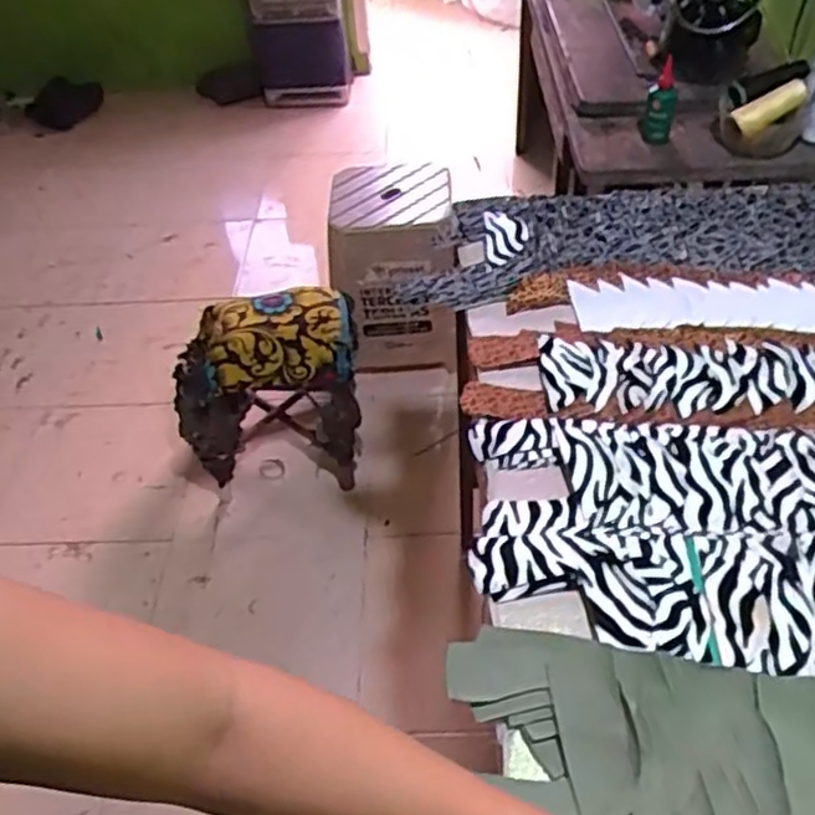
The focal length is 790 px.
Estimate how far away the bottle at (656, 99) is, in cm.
116.6
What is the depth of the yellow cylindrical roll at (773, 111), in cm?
112.7
